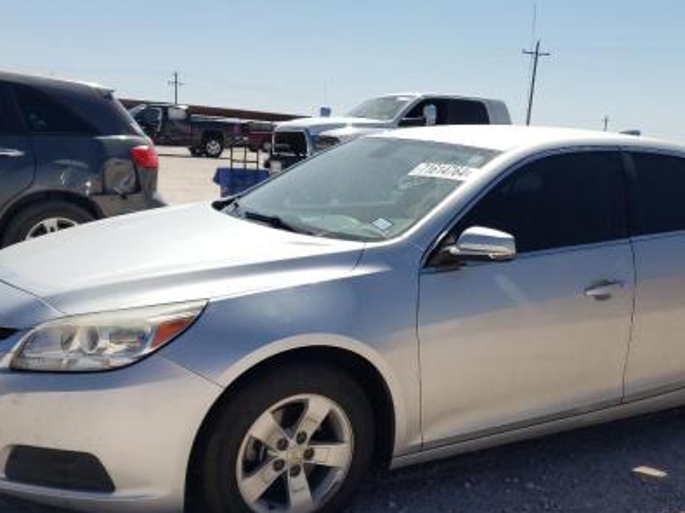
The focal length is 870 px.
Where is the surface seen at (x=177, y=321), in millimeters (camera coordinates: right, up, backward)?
(-545, -217, -2900)

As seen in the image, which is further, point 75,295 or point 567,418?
point 567,418

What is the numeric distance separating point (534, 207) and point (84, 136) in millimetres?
4500

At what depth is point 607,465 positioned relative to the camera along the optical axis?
4.03m

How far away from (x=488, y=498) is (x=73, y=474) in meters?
1.69

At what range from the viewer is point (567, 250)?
3.72 metres

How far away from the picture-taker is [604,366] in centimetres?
380

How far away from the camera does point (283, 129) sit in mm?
14422

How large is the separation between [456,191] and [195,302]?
1.22 meters

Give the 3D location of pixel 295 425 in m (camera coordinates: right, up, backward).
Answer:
(-0.17, -0.61, -3.11)

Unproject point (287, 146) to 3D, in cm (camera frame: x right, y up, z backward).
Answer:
(-91, 182, -1456)

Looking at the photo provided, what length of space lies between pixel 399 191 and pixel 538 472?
1.43m

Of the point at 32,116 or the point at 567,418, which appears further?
the point at 32,116

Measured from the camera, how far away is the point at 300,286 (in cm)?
310

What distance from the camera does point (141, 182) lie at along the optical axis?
7280 millimetres

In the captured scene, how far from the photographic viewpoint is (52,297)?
9.99ft

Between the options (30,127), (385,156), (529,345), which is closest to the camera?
(529,345)

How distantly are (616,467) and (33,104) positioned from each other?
17.1 feet

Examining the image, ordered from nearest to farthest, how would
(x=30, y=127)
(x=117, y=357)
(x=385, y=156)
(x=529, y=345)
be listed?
(x=117, y=357), (x=529, y=345), (x=385, y=156), (x=30, y=127)

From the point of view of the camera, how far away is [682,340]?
13.3ft

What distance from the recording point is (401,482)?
3.72 metres

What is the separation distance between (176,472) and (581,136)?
8.00 ft

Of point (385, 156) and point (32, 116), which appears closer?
point (385, 156)
